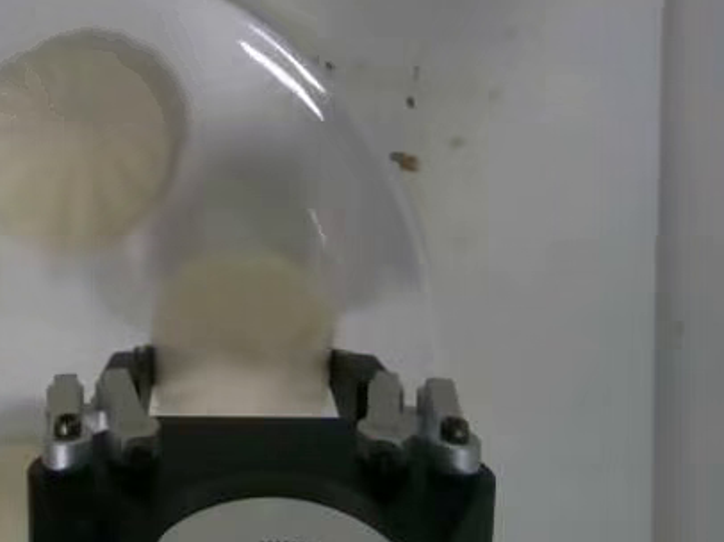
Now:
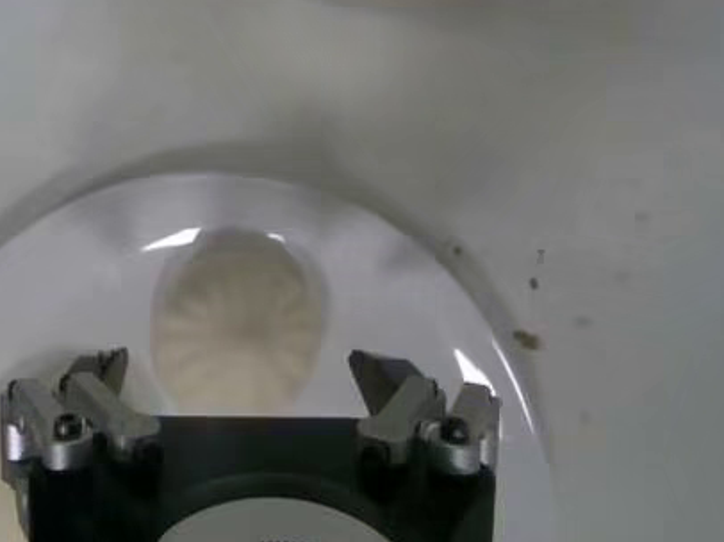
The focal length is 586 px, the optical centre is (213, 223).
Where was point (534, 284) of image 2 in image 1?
[410, 103]
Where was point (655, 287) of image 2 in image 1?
[529, 107]
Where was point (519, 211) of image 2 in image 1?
[394, 25]
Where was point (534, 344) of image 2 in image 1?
[412, 166]
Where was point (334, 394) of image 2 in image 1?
[197, 225]
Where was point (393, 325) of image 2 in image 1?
[260, 142]
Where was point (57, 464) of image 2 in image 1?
on the gripper
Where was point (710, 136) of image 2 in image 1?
out of view
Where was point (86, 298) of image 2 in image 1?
out of view
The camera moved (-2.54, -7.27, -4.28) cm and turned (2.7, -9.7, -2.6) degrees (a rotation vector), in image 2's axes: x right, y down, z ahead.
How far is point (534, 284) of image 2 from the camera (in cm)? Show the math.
In image 1: (410, 103)
Lens distortion: small
Without the rotation = (410, 103) rotated by (-2.7, 9.7, 2.6) degrees = (531, 136)
Disparity in y = 136 − 284 = -148 px
Pixels from centre = 136 − 223 = -87 px
Depth = (focal length × move down − pixels from centre × move ahead) / disparity = (586 × (-7.27) − (-87) × (-4.28)) / (-148) = (-4260.22 − 372.36) / (-148) = -4632.58 / (-148) = 31.3 cm
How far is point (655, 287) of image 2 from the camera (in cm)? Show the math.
In image 1: (529, 107)
Lens distortion: small
Without the rotation = (529, 107) rotated by (-2.7, 9.7, 2.6) degrees = (673, 142)
Disparity in y = 142 − 287 = -145 px
Pixels from centre = 142 − 223 = -81 px
Depth = (focal length × move down − pixels from centre × move ahead) / disparity = (586 × (-7.27) − (-81) × (-4.28)) / (-145) = (-4260.22 − 346.68) / (-145) = -4606.9 / (-145) = 31.8 cm
